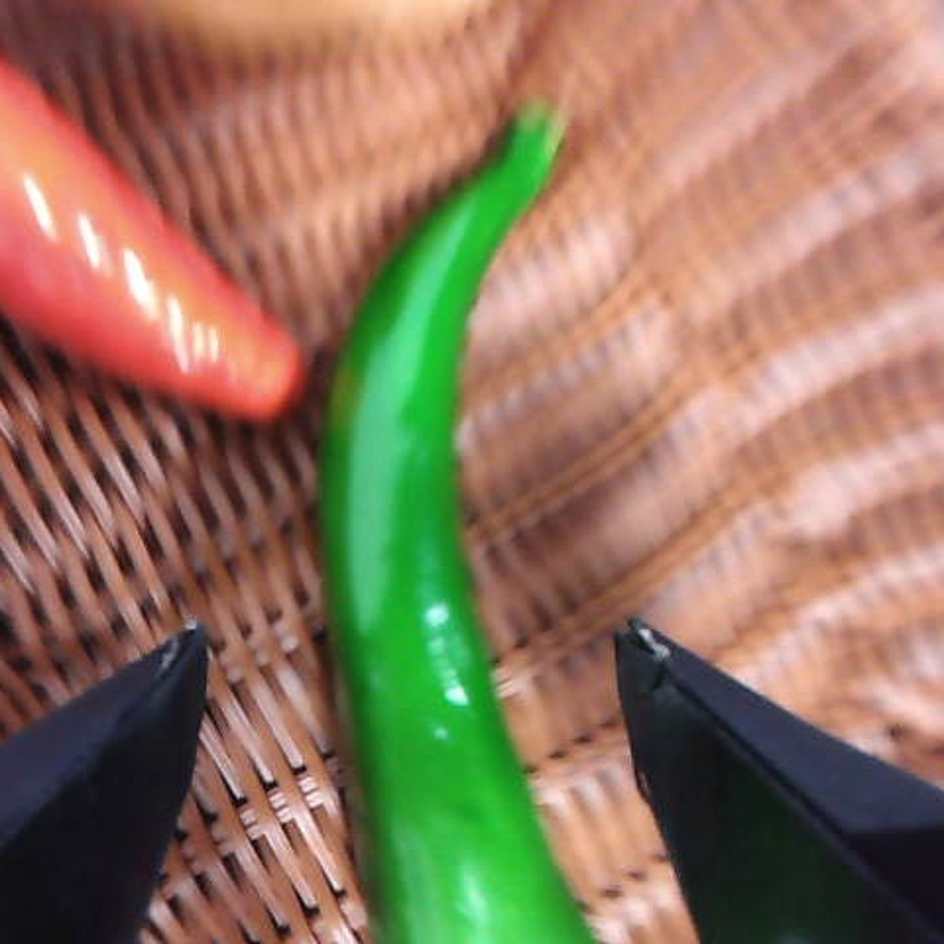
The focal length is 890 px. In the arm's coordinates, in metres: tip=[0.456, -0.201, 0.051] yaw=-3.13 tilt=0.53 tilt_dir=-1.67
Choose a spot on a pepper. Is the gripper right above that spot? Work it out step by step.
Pepper: at (412, 592)
Going straight down, the gripper lands at: (412, 651)
Offset right in the image ≈ 0.000 m
Offset up in the image ≈ 0.010 m
Image right, in the arm's axes = (cos(yaw), sin(yaw)) = (cos(-3.13), sin(-3.13)) = (-1.000, -0.012)
Image up, in the arm's axes = (-sin(yaw), cos(yaw)) = (0.012, -1.000)
Move = offset right * image right + offset up * image up = 0.000 * (-1.000, -0.012) + 0.010 * (0.012, -1.000) = (0.000, -0.010) m
Goal = tip + move = (0.456, -0.201) + (0.000, -0.010) = (0.456, -0.211) m
Length of the move = sqrt(0.000^2 + (-0.010)^2) = 0.010 m
Lined up (within 0.02 m)? 0.010 < 0.02, so yes
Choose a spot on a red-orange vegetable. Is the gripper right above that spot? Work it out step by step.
Red-orange vegetable: at (30, 219)
Going straight down, the gripper lands at: (412, 651)
Offset right in the image ≈ -0.056 m
Offset up in the image ≈ 0.064 m
Image right, in the arm's axes = (cos(yaw), sin(yaw)) = (cos(-3.13), sin(-3.13)) = (-1.000, -0.012)
Image up, in the arm's axes = (-sin(yaw), cos(yaw)) = (0.012, -1.000)
Move = offset right * image right + offset up * image up = -0.056 * (-1.000, -0.012) + 0.064 * (0.012, -1.000) = (0.057, -0.063) m
Goal = tip + move = (0.456, -0.201) + (0.057, -0.063) = (0.513, -0.264) m
Length of the move = sqrt(0.057^2 + (-0.063)^2) = 0.085 m
Lined up (within 0.02 m)? 0.085 >= 0.02, so no
